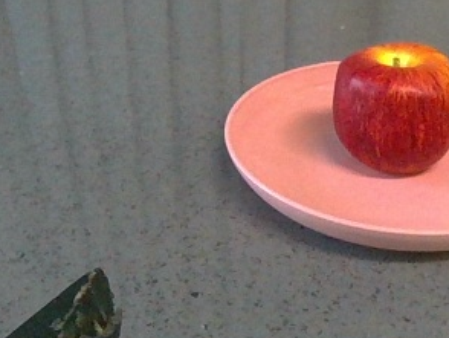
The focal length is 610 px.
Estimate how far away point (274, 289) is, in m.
0.268
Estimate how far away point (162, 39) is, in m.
0.553
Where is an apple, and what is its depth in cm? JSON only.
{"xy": [396, 91], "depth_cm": 30.8}
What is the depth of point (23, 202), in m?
0.324
